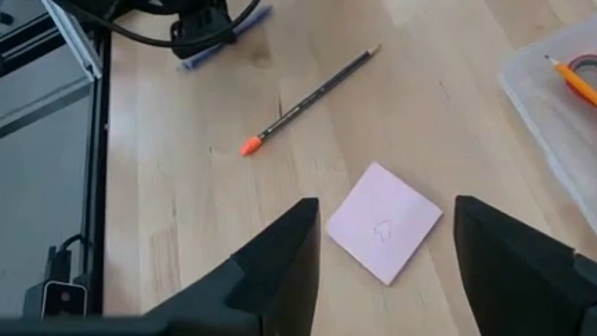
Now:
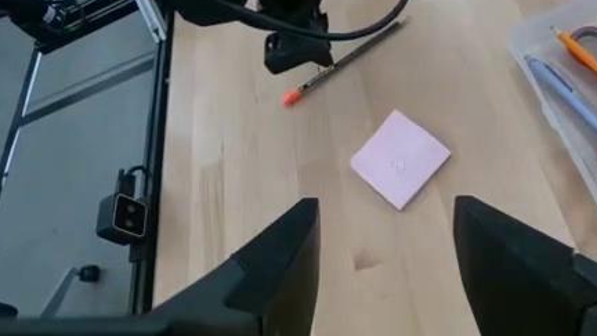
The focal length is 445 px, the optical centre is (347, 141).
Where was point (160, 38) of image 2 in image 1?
[95, 76]
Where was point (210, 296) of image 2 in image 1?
on the gripper
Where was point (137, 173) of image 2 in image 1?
[73, 246]
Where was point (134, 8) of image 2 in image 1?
[61, 43]
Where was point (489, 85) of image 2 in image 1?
[480, 126]
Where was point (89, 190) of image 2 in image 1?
[39, 225]
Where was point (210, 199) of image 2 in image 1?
[163, 276]
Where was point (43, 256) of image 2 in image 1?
out of view
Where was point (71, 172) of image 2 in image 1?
[18, 206]
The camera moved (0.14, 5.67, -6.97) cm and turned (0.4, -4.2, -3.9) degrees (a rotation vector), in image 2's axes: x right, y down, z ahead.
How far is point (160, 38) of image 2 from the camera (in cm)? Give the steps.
Same point in image 1: (95, 76)
Lens distortion: small
Corrected for the turn = (95, 76) rotated by (-0.4, 4.2, 3.9) degrees = (141, 66)
Parallax in y = 66 − 38 = 28 px
Pixels from centre = 66 − 141 = -75 px
Depth = (focal length × move down − pixels from centre × move ahead) ÷ parallax = (445 × 5.67 − (-75) × (-6.97)) ÷ 28 = (2523.15 − 522.75) ÷ 28 = 2000.4 ÷ 28 = 71.4 cm
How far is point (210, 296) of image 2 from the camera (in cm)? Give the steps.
Same point in image 1: it moves with the camera, so can't triangulate
Depth by eye ≈ 5.9 cm
